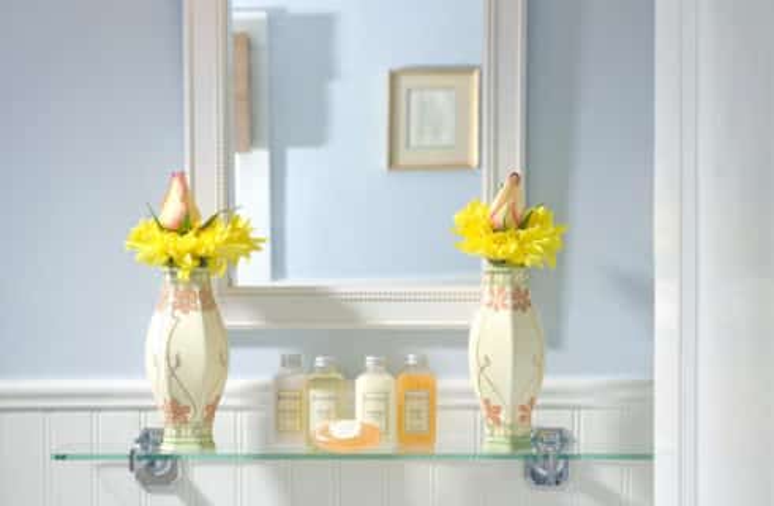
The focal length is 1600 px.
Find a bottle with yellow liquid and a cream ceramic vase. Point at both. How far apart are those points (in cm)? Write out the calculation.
Bottle with yellow liquid: pixel (416, 405), depth ≈ 187.5 cm
Cream ceramic vase: pixel (506, 358), depth ≈ 182.2 cm
Gap across the image ≈ 11.8 cm
Depth gap = 187.5 − 182.2 = 5.3 cm
Straight-line distance = √(gap across the image² + depth gap²) = √(11.8² + 5.3²) = 12.9 cm
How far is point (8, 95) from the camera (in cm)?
199.4
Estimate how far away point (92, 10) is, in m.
1.99
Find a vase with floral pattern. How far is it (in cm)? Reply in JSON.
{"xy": [187, 359], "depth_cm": 181.0}
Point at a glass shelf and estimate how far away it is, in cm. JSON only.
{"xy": [302, 454], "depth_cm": 183.2}
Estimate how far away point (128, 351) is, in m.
2.00
